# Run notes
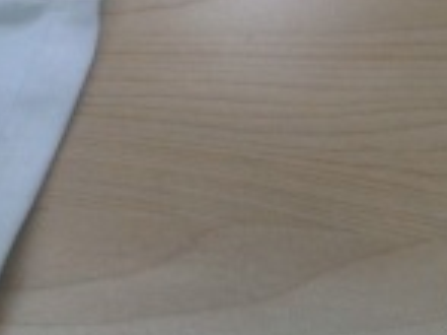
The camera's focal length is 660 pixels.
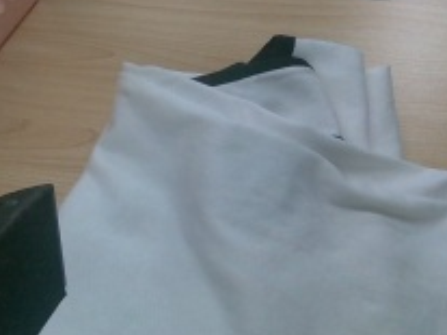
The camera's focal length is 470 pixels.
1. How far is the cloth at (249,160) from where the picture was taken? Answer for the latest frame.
around 182 millimeters
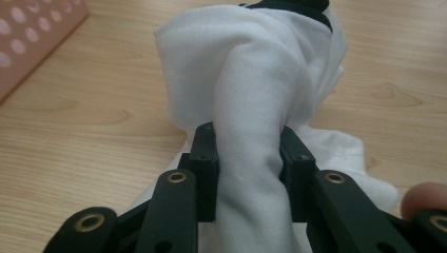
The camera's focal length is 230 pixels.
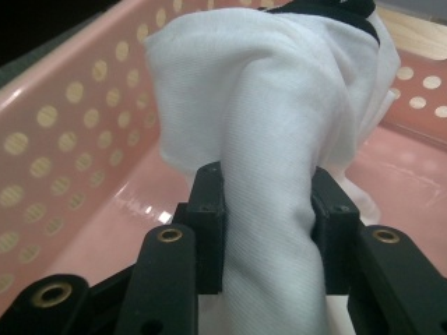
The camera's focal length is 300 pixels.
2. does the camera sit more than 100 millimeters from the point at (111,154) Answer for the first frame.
yes
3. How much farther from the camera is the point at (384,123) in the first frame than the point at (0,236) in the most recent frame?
97 millimeters
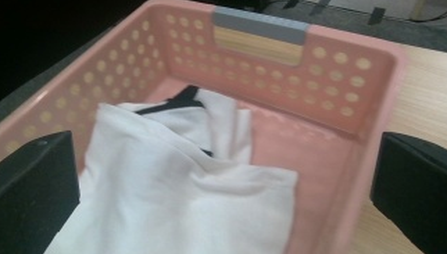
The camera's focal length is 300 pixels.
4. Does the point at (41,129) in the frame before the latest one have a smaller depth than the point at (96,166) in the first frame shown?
yes
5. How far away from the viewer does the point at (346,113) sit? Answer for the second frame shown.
around 206 millimeters
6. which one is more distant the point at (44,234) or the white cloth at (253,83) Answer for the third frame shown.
the point at (44,234)
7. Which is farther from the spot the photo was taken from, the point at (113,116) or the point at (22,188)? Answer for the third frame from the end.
the point at (113,116)
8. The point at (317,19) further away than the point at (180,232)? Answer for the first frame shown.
yes
